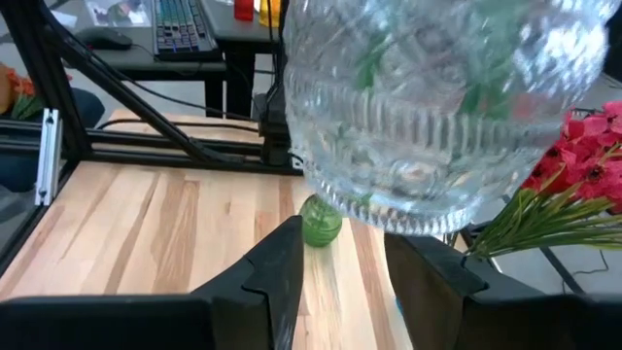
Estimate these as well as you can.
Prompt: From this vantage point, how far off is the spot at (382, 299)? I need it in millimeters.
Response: 487 millimeters.

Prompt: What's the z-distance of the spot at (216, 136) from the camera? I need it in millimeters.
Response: 685 millimeters.

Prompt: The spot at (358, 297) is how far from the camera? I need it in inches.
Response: 19.0 inches.

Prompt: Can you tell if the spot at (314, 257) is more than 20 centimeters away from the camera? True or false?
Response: True.

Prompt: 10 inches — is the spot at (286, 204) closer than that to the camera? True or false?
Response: False.

